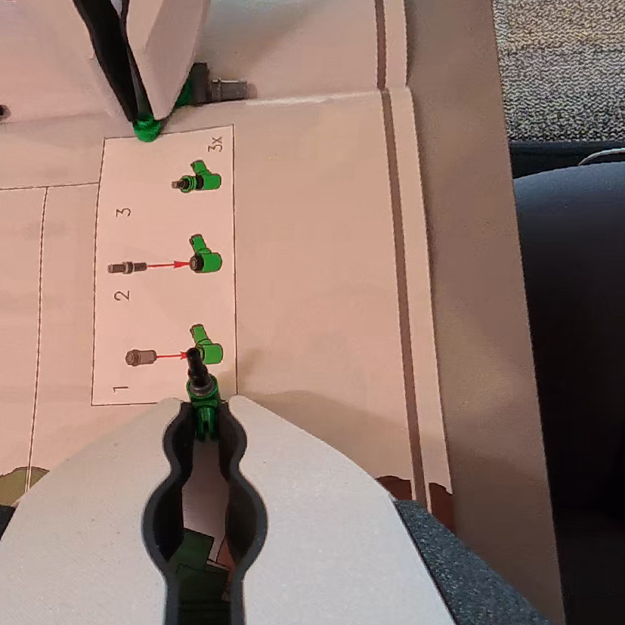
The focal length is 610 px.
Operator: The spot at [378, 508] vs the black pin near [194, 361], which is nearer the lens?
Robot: the spot at [378, 508]
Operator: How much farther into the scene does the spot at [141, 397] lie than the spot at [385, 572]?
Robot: approx. 6.5 centimetres
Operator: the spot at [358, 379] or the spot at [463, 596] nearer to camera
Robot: the spot at [463, 596]
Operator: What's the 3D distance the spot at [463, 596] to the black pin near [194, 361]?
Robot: approx. 8.0 centimetres
